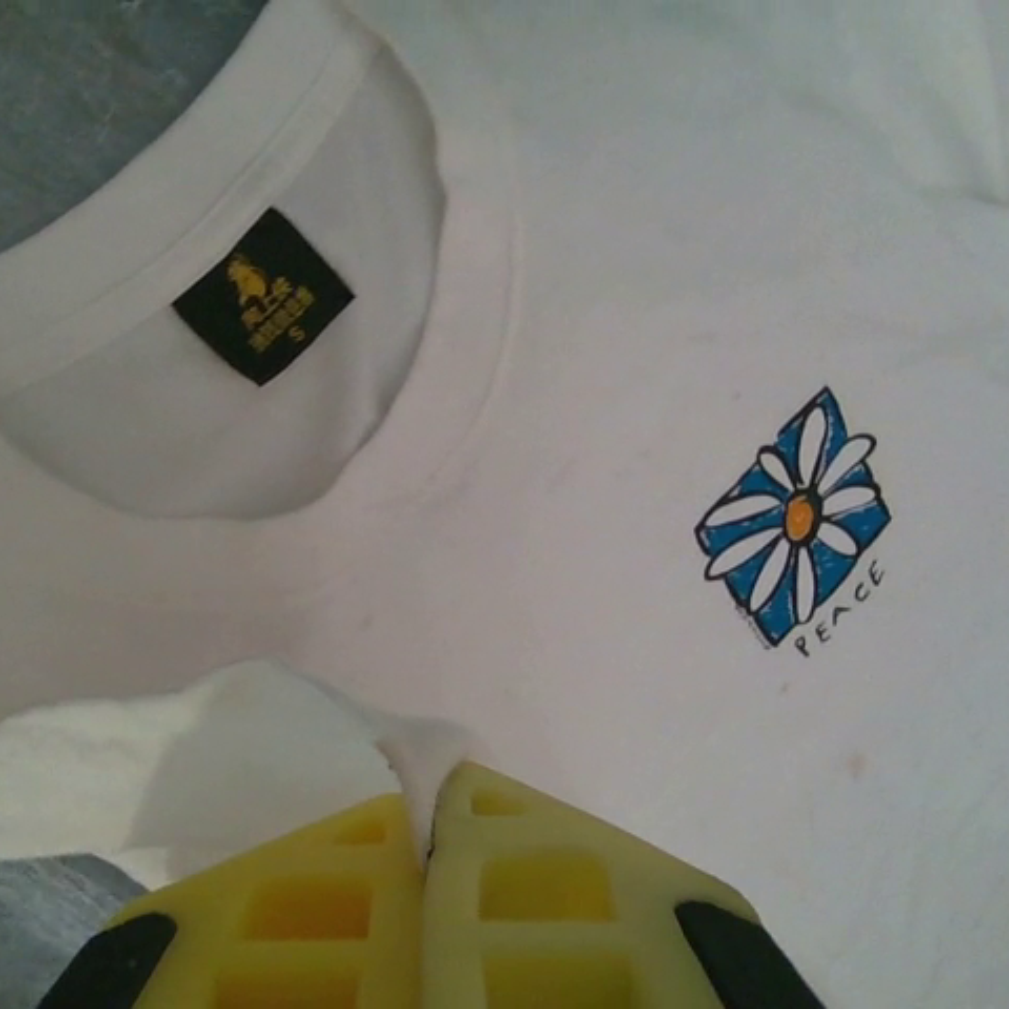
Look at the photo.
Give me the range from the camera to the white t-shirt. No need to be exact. About 11 inches.
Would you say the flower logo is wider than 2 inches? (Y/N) Y.
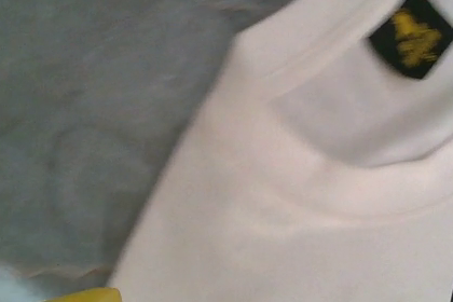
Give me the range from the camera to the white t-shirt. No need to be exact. About 7 inches.
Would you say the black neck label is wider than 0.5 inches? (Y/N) Y.
